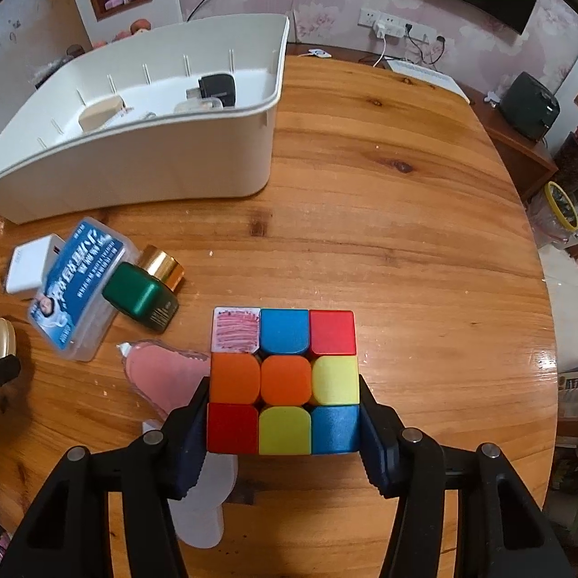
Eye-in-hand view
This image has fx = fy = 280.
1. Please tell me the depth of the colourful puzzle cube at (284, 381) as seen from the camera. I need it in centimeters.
The depth is 9.9 centimeters.
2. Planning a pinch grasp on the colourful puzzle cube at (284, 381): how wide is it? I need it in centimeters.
Maybe 1.8 centimeters.
